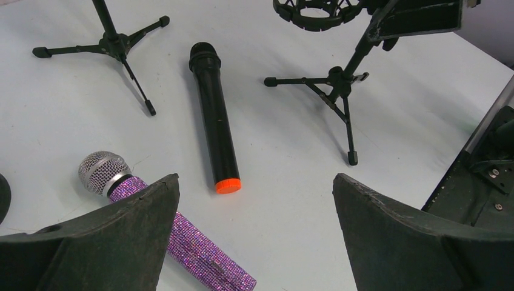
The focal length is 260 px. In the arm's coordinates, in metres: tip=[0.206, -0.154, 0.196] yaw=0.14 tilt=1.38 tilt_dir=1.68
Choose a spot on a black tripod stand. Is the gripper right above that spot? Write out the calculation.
Black tripod stand: pixel (116, 42)
Going straight down, the gripper lands at: (235, 238)
Offset right in the picture ≈ -0.189 m
Offset up in the picture ≈ 0.266 m
Picture right, in the arm's axes = (cos(yaw), sin(yaw)) = (cos(0.14), sin(0.14)) = (0.990, 0.140)
Picture up, in the arm's axes = (-sin(yaw), cos(yaw)) = (-0.140, 0.990)
Move = offset right × picture right + offset up × picture up = -0.189 × (0.990, 0.140) + 0.266 × (-0.140, 0.990) = (-0.224, 0.237) m
Goal = tip + move = (0.206, -0.154) + (-0.224, 0.237) = (-0.018, 0.083) m
Length of the move = √((-0.224)² + 0.237²) = 0.326 m
Lined up (within 0.02 m)? 0.326 ≥ 0.02, so no
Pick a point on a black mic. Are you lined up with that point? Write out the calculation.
Black mic: pixel (204, 60)
Going straight down, the gripper lands at: (235, 238)
Offset right in the picture ≈ -0.058 m
Offset up in the picture ≈ 0.249 m
Picture right, in the arm's axes = (cos(yaw), sin(yaw)) = (cos(0.14), sin(0.14)) = (0.990, 0.140)
Picture up, in the arm's axes = (-sin(yaw), cos(yaw)) = (-0.140, 0.990)
Move = offset right × picture right + offset up × picture up = -0.058 × (0.990, 0.140) + 0.249 × (-0.140, 0.990) = (-0.092, 0.238) m
Goal = tip + move = (0.206, -0.154) + (-0.092, 0.238) = (0.114, 0.084) m
Length of the move = √((-0.092)² + 0.238²) = 0.255 m
Lined up (within 0.02 m)? 0.255 ≥ 0.02, so no
